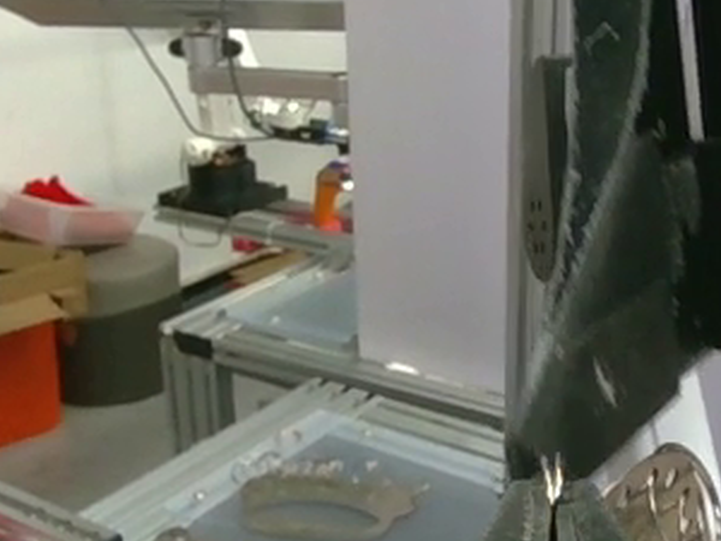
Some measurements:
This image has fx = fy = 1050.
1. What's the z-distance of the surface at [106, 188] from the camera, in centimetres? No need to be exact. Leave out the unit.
309
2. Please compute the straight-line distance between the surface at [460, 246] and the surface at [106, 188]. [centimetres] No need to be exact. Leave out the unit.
219
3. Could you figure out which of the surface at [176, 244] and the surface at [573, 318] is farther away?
surface at [176, 244]
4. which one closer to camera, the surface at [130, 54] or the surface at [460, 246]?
surface at [460, 246]
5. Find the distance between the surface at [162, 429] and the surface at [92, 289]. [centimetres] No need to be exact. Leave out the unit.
38
